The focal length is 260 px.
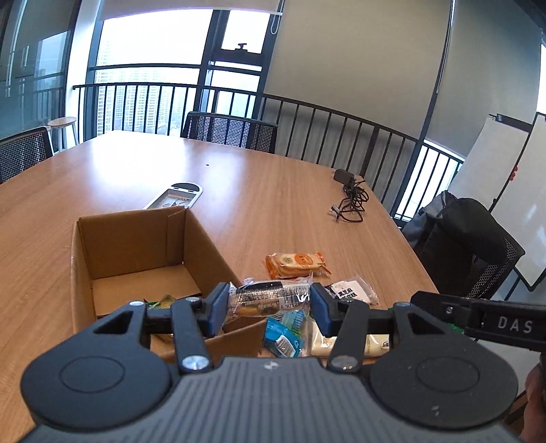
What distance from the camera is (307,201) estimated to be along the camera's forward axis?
686mm

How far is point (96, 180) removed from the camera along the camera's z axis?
0.549 metres

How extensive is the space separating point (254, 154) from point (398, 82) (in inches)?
55.76

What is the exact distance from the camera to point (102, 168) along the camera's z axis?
2.024ft

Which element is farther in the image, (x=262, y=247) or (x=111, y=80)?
(x=111, y=80)

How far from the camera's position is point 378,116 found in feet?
5.403

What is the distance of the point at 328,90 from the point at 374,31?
25.72 inches

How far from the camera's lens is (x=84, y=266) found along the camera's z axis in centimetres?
25.2

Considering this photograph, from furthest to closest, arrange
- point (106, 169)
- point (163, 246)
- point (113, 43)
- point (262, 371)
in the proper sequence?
point (113, 43) > point (106, 169) > point (163, 246) > point (262, 371)

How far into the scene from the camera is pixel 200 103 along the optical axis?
1740 mm

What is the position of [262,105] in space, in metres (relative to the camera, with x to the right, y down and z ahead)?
(-0.052, -0.880, 1.679)

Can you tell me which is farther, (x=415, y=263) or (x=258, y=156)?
(x=258, y=156)

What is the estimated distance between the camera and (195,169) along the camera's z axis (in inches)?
28.79

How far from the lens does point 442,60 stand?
1342 millimetres

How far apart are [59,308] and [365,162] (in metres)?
1.908

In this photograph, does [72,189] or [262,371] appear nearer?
[262,371]

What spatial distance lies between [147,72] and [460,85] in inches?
105.69

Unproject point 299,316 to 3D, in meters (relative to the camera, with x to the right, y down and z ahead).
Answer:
(0.037, 0.111, 0.305)

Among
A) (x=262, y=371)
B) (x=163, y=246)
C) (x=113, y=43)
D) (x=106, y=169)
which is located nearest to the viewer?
(x=262, y=371)

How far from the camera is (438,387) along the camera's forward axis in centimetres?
4.0

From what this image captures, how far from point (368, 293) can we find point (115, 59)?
8.719ft

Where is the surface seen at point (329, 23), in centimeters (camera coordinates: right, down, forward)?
(43.5, -151.0, 137.7)

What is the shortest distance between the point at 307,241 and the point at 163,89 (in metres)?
1.818
